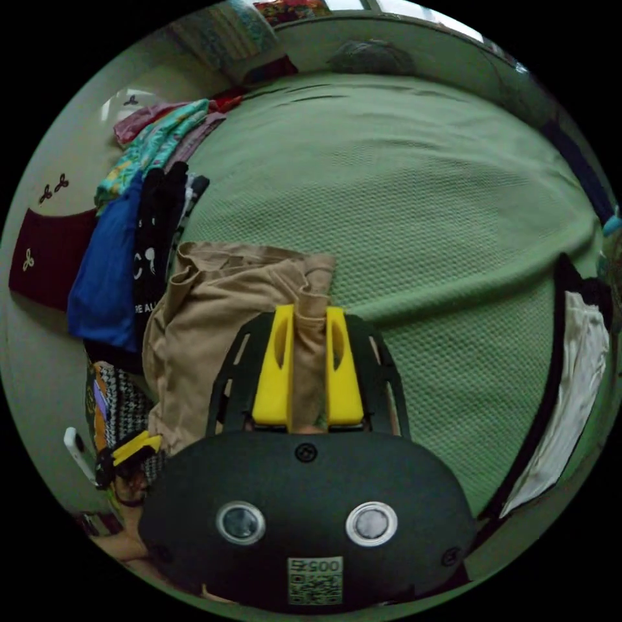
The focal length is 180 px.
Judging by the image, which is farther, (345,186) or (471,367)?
(345,186)

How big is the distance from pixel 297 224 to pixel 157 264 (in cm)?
23.8

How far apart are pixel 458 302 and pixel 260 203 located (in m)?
0.29

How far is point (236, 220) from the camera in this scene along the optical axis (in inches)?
9.66

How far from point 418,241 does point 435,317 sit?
89 mm

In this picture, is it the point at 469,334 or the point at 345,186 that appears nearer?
the point at 469,334

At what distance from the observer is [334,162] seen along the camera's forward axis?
0.22 m

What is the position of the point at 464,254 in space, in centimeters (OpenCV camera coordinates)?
(17.8, -7.0, 16.1)

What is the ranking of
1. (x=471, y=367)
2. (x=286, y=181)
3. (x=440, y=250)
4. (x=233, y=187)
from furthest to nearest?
(x=233, y=187) > (x=286, y=181) > (x=440, y=250) > (x=471, y=367)

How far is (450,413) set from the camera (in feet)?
0.47

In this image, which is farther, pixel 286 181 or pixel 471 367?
pixel 286 181

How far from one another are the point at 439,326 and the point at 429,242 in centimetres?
9.7

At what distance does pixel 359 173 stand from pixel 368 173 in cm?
1.3

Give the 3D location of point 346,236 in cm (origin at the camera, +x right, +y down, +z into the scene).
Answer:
(3.9, -9.2, 20.0)

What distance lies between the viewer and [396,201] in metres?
0.19

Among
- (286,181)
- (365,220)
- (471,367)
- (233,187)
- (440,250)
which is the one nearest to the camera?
(471,367)

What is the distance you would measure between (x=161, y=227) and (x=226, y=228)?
0.12 metres

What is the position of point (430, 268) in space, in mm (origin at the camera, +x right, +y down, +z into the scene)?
(127, -50, 168)

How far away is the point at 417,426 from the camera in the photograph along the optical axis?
15.2cm

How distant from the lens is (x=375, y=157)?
0.686ft

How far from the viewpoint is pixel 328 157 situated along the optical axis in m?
0.23

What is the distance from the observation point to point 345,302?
0.609 feet

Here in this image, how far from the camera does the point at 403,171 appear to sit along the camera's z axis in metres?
0.19
